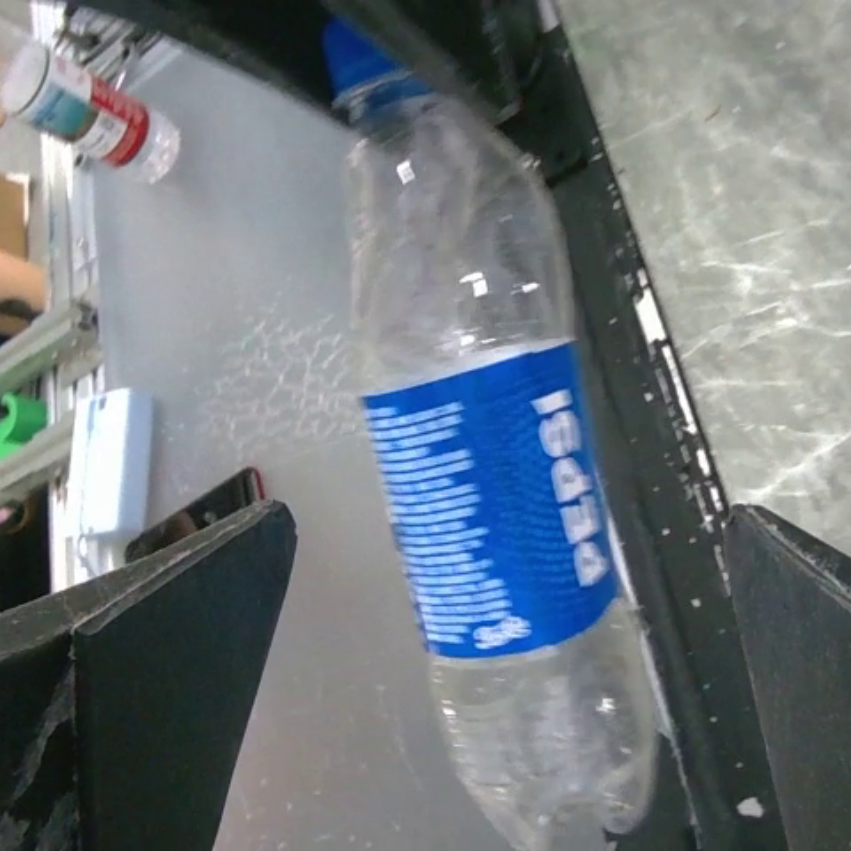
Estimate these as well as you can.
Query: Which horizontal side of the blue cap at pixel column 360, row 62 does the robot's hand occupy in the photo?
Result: right
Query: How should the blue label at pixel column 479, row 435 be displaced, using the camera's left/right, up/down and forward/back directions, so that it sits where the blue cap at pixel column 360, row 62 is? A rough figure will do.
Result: left 3 centimeters / up 9 centimeters / back 0 centimeters
